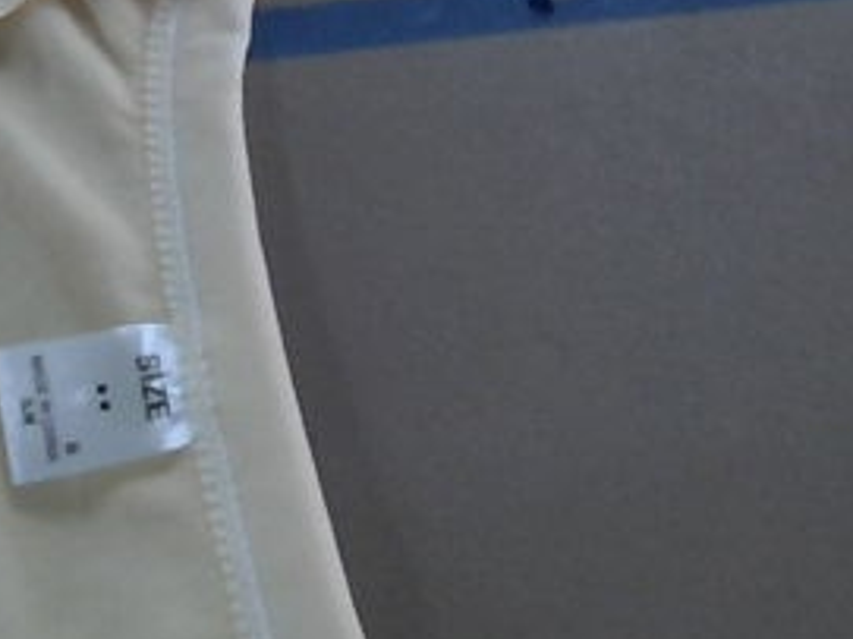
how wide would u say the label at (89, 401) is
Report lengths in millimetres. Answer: 26 millimetres
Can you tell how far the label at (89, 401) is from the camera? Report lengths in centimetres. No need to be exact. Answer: 20 centimetres
